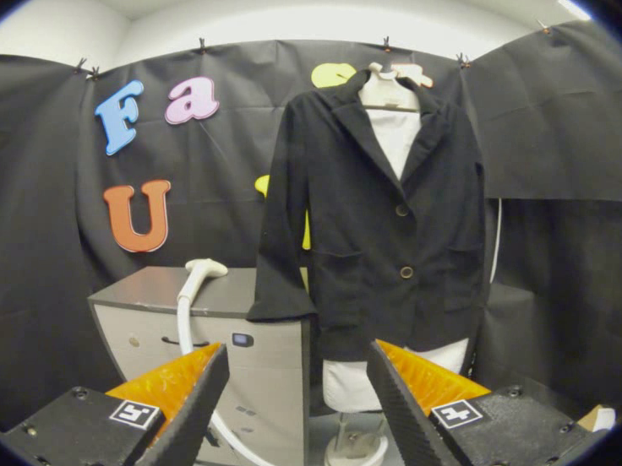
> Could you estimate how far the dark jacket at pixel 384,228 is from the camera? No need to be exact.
About 19 inches
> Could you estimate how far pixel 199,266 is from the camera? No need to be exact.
About 25 inches
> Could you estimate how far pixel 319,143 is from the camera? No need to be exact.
About 19 inches
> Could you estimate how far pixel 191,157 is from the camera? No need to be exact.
About 34 inches
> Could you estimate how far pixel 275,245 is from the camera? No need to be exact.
About 22 inches
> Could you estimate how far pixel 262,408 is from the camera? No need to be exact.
About 22 inches
